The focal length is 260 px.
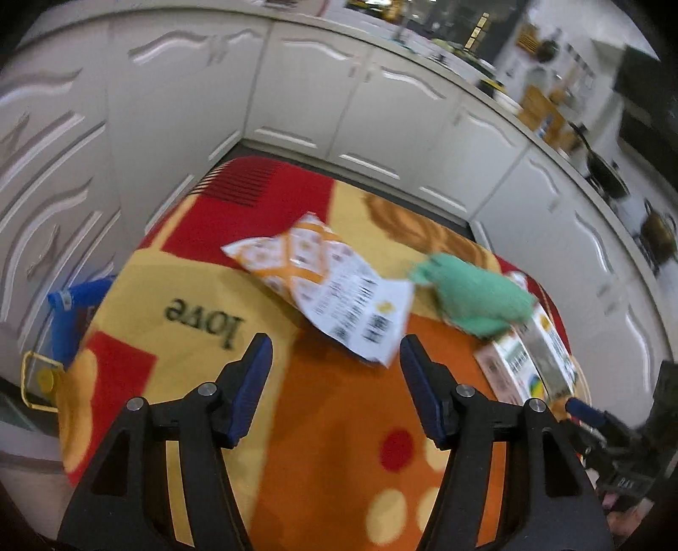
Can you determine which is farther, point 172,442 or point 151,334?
point 151,334

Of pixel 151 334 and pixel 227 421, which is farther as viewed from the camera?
pixel 151 334

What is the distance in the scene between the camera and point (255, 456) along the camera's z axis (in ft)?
0.395

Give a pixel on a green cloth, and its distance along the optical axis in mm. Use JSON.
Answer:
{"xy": [479, 296], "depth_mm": 194}

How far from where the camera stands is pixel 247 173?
0.868 ft

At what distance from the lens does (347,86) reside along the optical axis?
3.065 ft

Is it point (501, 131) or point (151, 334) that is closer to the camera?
point (151, 334)

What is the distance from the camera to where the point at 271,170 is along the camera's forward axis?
0.282 meters

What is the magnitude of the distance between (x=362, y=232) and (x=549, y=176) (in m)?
1.181

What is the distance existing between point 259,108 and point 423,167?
34.89 inches

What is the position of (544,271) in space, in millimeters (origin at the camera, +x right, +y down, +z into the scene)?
(857, -23, 817)

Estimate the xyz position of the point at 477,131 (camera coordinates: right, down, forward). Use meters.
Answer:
(0.696, -0.716, 0.994)

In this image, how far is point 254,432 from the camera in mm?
130

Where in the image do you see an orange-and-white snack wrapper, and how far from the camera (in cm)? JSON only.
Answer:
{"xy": [326, 279], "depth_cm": 17.9}

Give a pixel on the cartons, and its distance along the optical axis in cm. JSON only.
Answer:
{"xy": [529, 360], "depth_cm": 20.0}

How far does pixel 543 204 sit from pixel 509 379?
1115 millimetres

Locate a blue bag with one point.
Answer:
(68, 313)

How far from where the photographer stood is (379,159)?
1.222m

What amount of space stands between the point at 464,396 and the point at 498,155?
145.2cm

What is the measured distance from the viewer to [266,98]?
39.26 inches

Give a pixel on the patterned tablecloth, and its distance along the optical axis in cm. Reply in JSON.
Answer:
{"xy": [186, 296], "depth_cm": 16.3}

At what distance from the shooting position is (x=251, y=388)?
0.274 ft
